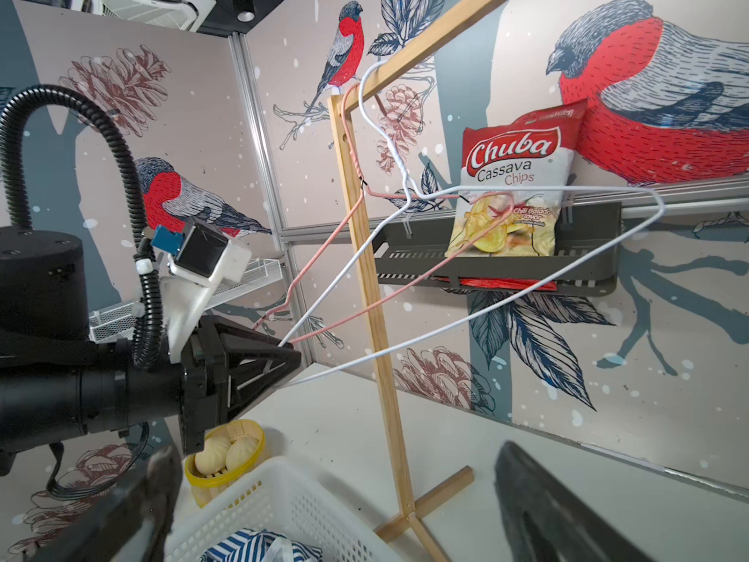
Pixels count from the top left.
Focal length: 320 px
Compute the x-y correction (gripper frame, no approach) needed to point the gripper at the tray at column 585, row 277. 31.2 cm to the right and 9.0 cm down.
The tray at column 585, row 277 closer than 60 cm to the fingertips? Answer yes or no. Yes.
